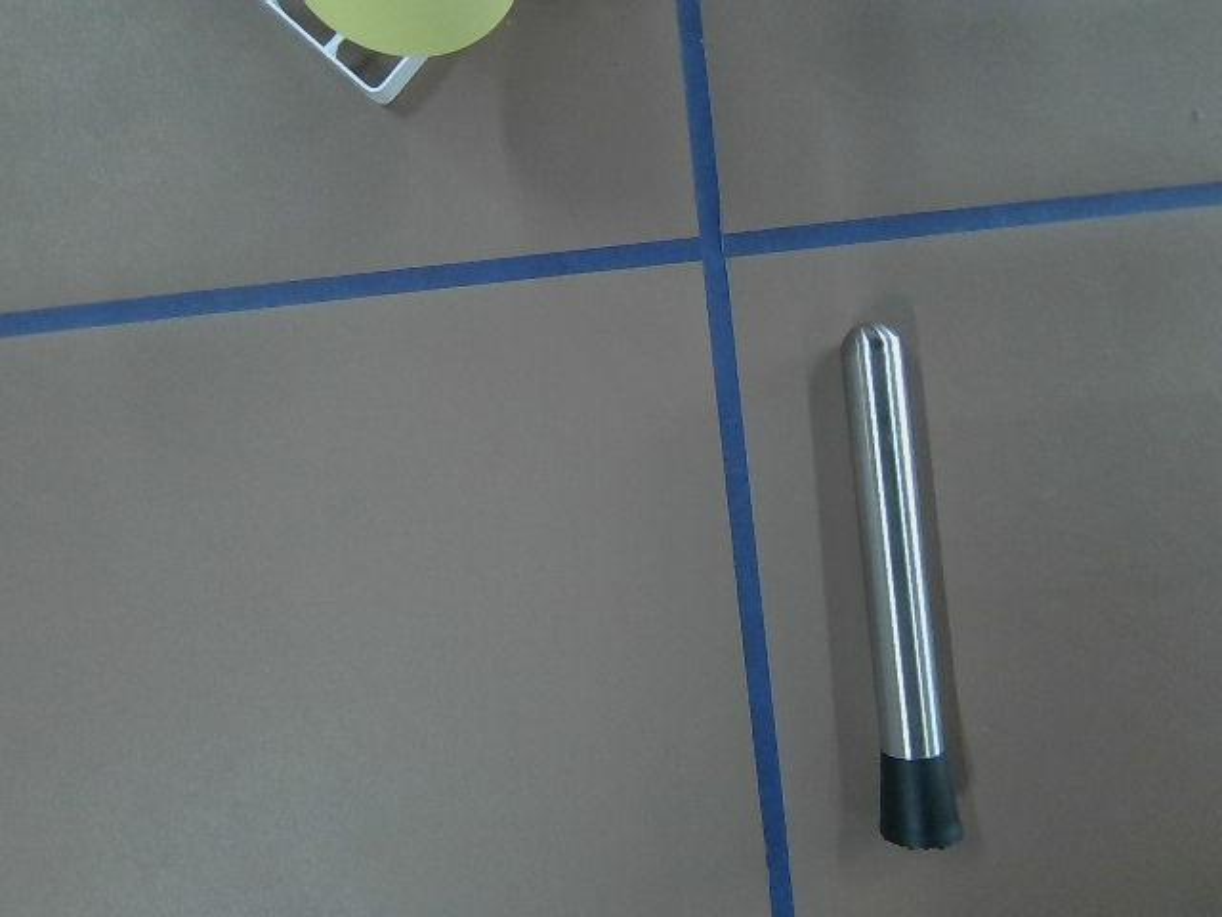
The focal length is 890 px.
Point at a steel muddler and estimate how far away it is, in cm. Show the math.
Position in the image: (902, 595)
Endpoints: (879, 324), (923, 849)
Size in the image = sqrt((923 - 879)^2 + (849 - 324)^2) = 527 px
Physical size ≈ 21.6 cm
Distance = focal length * physical size / size in the image = 890 * 21.6 / 527 = 36.5 cm
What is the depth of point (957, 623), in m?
0.366
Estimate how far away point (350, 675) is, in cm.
36.9
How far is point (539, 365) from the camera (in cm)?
36.7
